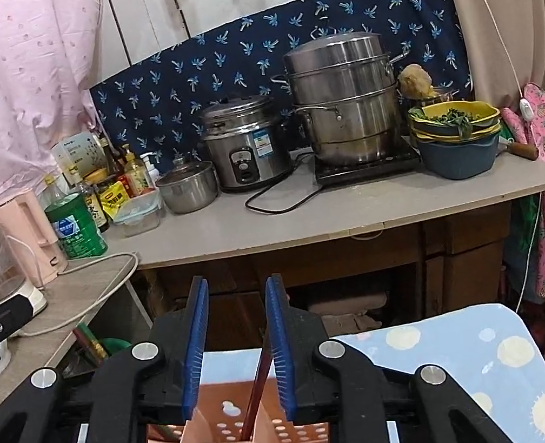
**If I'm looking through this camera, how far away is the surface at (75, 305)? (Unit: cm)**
Its depth is about 59.2 cm.

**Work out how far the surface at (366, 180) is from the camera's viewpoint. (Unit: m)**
The surface at (366, 180) sits about 0.845 m away.

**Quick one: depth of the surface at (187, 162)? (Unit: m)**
That's 1.002 m.

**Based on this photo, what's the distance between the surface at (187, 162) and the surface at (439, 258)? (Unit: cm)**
They're about 78.9 cm apart.

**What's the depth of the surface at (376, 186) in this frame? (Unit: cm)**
Estimated at 80.2 cm.

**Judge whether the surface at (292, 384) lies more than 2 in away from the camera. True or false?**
True

